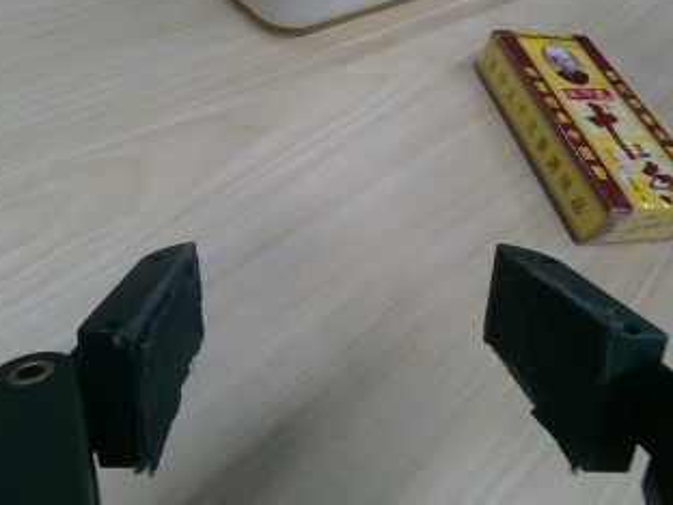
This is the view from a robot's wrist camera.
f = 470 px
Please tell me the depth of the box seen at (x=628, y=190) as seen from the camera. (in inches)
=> 7.4 inches
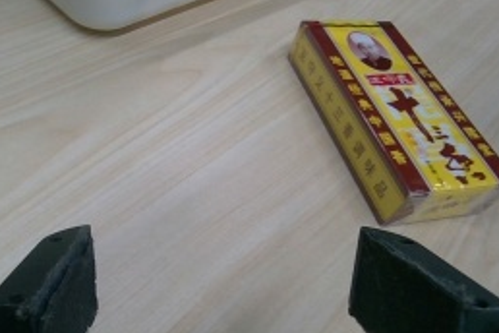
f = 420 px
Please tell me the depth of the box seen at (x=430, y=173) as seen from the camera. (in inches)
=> 6.9 inches
